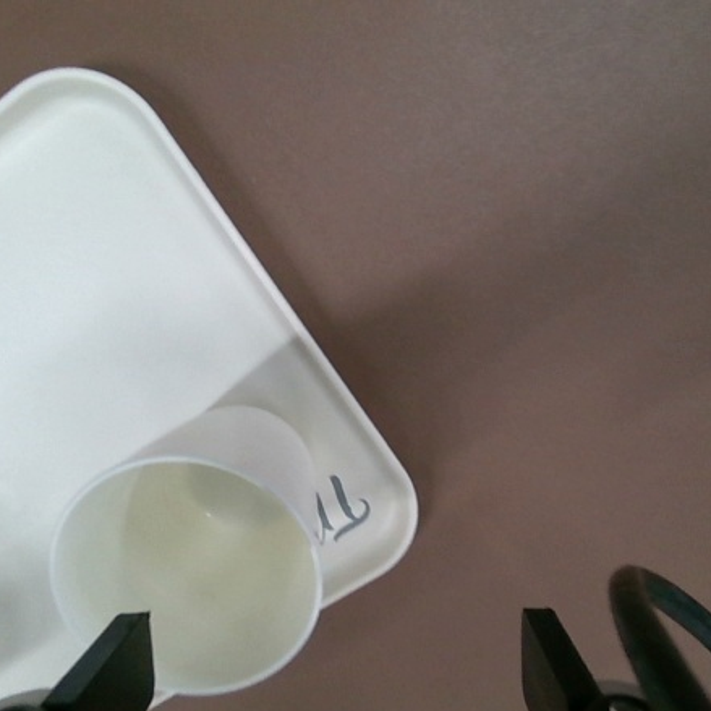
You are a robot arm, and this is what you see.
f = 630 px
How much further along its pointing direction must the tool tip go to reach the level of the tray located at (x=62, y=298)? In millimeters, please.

89 mm

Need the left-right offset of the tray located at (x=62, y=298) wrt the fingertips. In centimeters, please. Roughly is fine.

left by 11 cm

